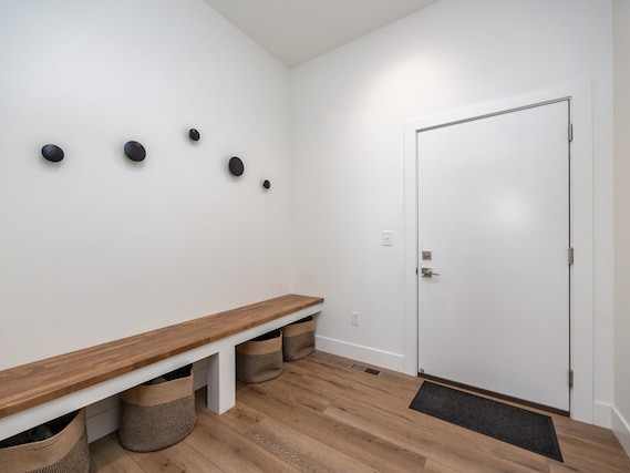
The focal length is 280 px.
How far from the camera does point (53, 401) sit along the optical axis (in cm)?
113

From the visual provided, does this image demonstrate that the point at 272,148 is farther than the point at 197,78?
Yes

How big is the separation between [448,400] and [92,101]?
9.90 feet

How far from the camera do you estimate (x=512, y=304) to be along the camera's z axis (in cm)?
206

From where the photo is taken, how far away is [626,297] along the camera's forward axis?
1628 millimetres

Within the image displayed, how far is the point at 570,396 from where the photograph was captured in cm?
190

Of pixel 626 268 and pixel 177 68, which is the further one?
pixel 177 68

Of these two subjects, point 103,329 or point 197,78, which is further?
point 197,78

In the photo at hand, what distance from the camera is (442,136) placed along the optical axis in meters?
2.28

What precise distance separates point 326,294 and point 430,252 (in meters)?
1.09

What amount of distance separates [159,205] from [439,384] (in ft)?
8.15

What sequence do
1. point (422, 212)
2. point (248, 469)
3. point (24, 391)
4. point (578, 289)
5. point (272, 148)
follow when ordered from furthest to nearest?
1. point (272, 148)
2. point (422, 212)
3. point (578, 289)
4. point (248, 469)
5. point (24, 391)

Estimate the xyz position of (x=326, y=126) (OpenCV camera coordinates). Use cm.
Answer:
(10, -110, 287)

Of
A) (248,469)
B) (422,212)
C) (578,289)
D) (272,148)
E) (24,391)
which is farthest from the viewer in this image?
(272,148)

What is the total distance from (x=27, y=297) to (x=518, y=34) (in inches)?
133

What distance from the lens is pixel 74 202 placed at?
1.52m

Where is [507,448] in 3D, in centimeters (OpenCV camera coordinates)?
(105, 116, 162)

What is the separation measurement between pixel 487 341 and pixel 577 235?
901mm

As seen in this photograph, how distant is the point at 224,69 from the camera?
2390mm

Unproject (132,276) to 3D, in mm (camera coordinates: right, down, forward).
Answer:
(-1180, 256, 1761)

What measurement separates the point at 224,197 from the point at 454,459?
7.47 feet

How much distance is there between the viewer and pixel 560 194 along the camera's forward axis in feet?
6.26

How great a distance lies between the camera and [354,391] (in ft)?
7.08
